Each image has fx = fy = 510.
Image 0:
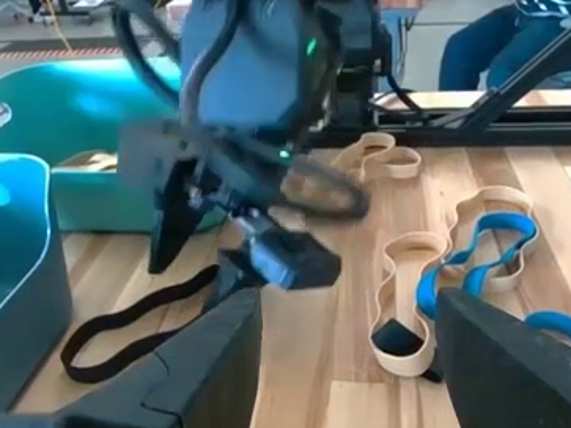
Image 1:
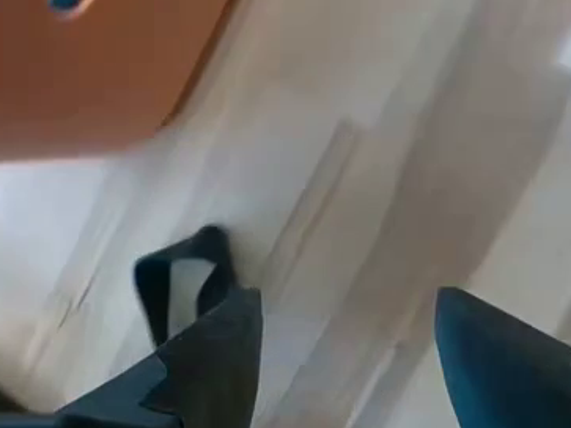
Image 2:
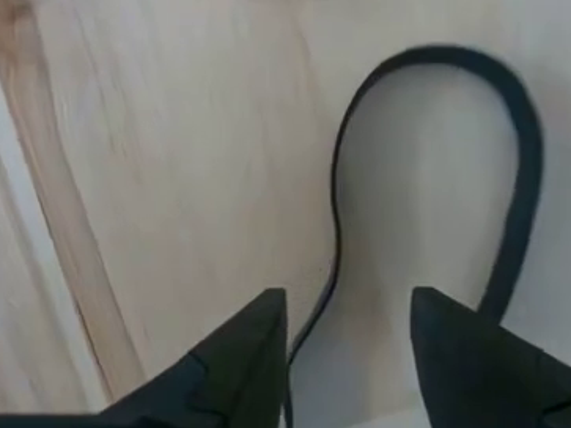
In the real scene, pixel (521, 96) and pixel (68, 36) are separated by 13.1 cm, point to point.
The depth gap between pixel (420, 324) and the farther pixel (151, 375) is 5.4 cm.
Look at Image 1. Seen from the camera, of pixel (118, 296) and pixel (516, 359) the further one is pixel (118, 296).
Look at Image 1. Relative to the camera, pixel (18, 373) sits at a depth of 22.3 cm.
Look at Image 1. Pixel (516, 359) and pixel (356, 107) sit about 12.8 cm from each other.
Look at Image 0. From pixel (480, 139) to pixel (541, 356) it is 55.9 cm.
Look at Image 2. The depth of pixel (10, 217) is 15.1 cm.
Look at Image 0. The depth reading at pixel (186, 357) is 7.3 cm.
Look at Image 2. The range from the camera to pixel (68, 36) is 14.9 cm.
